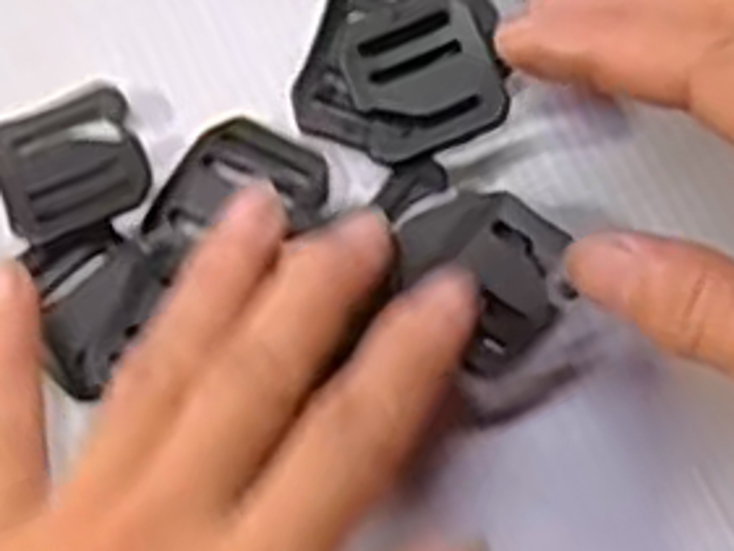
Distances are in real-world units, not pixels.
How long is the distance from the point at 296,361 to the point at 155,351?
26 mm

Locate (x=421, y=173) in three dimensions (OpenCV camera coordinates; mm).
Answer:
(12, -21, 314)

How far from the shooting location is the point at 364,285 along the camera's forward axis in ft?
0.942

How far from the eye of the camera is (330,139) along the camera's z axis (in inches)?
12.57

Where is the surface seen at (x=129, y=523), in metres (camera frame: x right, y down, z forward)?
(-0.039, 0.041, 0.246)

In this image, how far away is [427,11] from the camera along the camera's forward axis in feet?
1.046

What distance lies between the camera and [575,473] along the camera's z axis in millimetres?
292

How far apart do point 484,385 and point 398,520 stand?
0.032 metres

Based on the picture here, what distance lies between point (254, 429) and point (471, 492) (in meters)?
0.053

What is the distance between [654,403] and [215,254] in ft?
0.303

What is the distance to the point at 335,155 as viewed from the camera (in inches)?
12.61

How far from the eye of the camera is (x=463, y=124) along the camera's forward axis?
310 millimetres

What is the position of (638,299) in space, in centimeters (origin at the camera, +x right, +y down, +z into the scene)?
(5.0, 0.4, 27.2)

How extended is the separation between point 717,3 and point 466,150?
6.6 cm

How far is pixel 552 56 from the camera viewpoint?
28.0 cm

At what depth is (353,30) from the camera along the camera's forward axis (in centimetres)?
32.3

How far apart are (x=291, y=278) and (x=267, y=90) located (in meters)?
0.061

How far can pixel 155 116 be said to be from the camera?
1.072 feet
